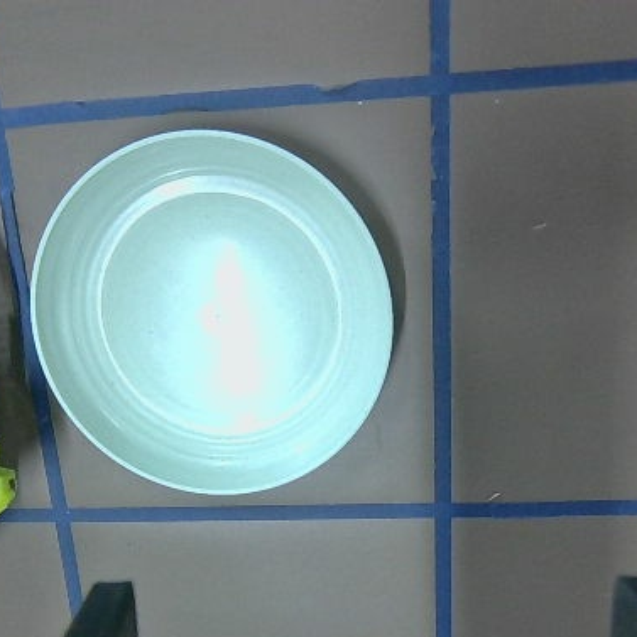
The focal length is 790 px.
How wide must the gripper open to fit around the pale mint-green plate?
Approximately 0.195m
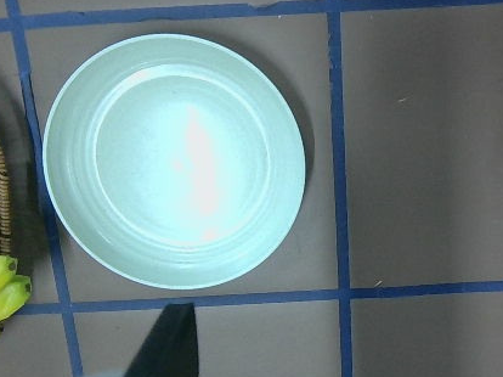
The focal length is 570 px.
How wide must the gripper open to fit around the plate?
Approximately 0.196m
